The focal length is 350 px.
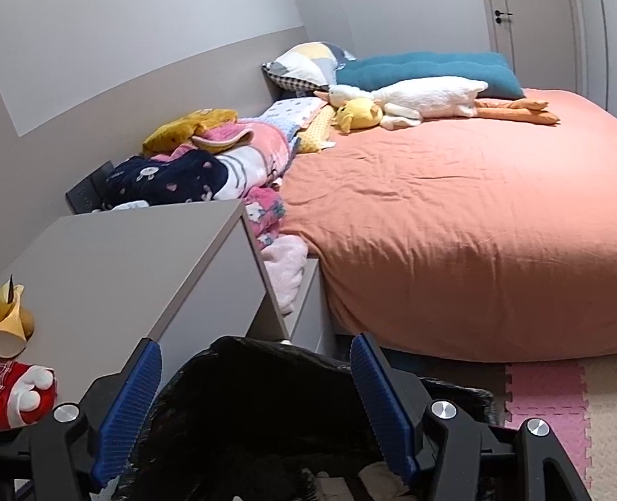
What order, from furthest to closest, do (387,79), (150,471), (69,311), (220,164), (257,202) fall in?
(387,79)
(257,202)
(220,164)
(69,311)
(150,471)

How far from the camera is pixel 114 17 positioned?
0.744 metres

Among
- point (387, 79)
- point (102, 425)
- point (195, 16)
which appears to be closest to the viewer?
point (102, 425)

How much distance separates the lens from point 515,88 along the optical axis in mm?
1470

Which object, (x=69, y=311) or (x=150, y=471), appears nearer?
(x=150, y=471)

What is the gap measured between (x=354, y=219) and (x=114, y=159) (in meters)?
0.669

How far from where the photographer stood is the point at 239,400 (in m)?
0.397

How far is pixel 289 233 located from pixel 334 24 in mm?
2380

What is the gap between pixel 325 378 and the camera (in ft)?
1.119

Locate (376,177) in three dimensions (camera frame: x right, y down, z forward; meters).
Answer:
(0.221, -0.233, 1.095)

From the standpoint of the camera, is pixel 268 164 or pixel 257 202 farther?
pixel 268 164

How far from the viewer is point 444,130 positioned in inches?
51.04

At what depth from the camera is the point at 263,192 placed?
3.034ft

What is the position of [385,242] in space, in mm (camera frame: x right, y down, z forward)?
(193, -20, 854)

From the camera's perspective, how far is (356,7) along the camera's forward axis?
91.46 inches

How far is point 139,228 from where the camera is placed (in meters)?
0.507

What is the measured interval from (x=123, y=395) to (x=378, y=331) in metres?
0.926

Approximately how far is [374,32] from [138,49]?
221.7cm

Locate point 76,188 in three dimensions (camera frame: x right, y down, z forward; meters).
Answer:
(-0.551, -0.153, 0.697)

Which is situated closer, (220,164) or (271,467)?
(271,467)

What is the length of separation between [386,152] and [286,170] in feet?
1.229

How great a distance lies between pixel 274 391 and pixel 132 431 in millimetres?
323

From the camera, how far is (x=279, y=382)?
1.219 ft
